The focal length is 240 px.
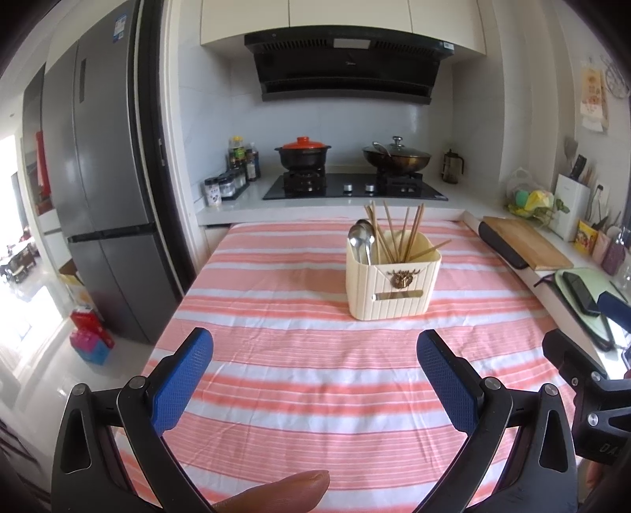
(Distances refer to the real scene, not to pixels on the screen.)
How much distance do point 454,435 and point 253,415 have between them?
0.947ft

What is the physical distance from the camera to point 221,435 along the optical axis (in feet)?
0.837

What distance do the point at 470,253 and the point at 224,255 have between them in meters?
0.729

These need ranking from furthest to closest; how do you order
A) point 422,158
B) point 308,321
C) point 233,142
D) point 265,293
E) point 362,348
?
1. point 233,142
2. point 422,158
3. point 265,293
4. point 308,321
5. point 362,348

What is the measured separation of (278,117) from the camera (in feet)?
3.809

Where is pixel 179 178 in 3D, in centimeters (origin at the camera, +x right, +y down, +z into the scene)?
(-46.3, -28.5, 71.7)

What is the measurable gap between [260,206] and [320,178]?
1.073 feet

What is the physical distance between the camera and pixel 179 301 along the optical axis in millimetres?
1010

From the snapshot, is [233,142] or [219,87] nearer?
[219,87]

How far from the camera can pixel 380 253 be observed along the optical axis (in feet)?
1.592

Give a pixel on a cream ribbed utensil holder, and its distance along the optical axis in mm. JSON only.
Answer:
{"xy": [394, 285], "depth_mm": 399}

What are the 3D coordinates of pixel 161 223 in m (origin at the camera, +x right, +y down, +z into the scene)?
(-0.582, -0.144, 0.796)

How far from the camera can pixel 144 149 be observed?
0.637m

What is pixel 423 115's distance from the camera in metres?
1.105

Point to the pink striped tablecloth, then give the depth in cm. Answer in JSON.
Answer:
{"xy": [299, 355], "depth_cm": 38.4}

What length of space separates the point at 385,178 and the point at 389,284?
2.508ft

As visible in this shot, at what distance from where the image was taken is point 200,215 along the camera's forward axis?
852mm

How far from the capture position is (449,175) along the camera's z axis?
116.2cm

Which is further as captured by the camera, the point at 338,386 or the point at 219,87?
the point at 219,87
